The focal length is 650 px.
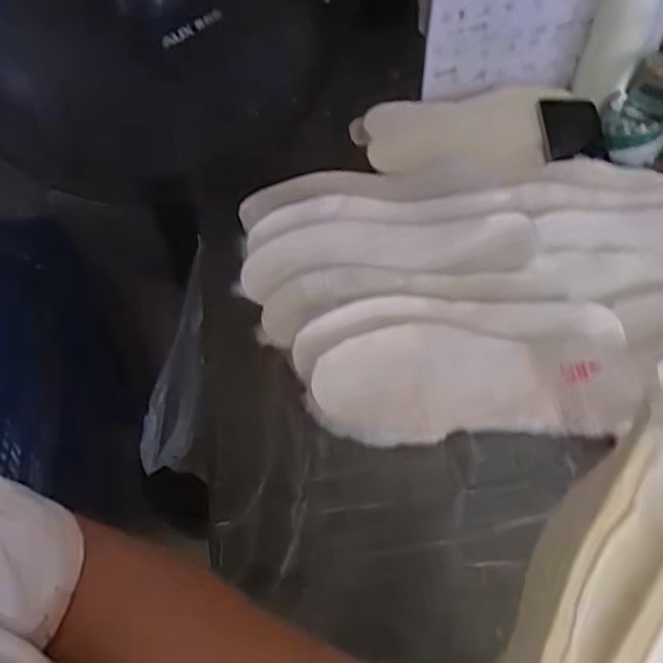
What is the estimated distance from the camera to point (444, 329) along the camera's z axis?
578 mm

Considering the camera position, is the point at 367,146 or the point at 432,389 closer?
the point at 432,389

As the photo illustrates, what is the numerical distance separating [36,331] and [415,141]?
1.698 ft

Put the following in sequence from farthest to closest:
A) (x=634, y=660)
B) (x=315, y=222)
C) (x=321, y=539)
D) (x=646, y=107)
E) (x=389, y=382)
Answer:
(x=646, y=107)
(x=315, y=222)
(x=389, y=382)
(x=321, y=539)
(x=634, y=660)

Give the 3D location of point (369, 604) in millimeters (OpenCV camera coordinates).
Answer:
(27, 189, 464)

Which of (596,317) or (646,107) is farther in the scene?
(646,107)

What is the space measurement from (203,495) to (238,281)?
0.40m

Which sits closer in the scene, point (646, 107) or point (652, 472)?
point (652, 472)

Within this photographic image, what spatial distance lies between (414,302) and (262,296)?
0.470ft

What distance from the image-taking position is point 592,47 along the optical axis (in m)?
0.79

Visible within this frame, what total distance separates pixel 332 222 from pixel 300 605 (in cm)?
36.2

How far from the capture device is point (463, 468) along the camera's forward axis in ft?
1.73

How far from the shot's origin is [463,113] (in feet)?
2.66

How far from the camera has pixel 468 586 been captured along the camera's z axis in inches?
18.40

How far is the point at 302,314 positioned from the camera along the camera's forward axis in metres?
0.60

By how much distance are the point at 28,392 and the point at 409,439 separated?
51.6 cm

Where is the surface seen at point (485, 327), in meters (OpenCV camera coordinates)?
(0.137, -0.004, 0.578)

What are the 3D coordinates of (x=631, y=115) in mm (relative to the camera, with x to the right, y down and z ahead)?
(370, -266, 785)

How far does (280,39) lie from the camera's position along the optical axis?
0.77 meters

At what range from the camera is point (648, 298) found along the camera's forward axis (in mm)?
613

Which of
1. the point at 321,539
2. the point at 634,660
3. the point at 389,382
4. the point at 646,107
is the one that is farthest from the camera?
the point at 646,107

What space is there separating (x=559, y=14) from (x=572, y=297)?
38.4 cm

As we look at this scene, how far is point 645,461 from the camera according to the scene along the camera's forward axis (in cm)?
20.0
